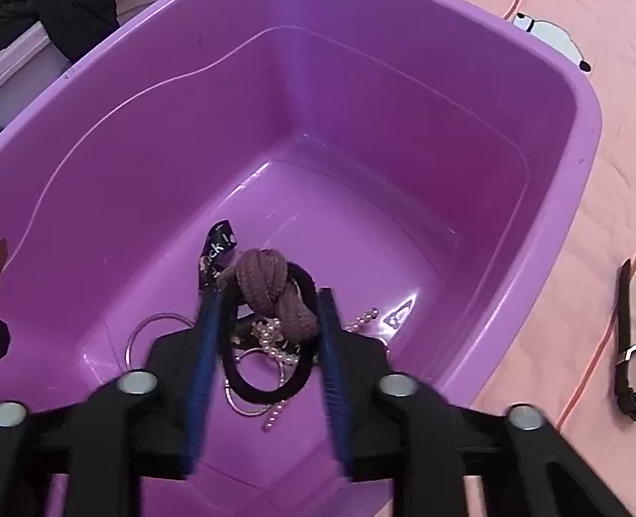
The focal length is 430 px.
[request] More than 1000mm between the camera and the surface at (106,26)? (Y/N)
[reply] N
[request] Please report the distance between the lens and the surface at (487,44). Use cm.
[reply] 19.8cm
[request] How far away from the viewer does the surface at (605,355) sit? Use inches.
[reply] 11.5in
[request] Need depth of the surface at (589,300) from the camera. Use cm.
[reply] 31.1cm
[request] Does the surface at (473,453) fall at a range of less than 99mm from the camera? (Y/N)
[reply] Y
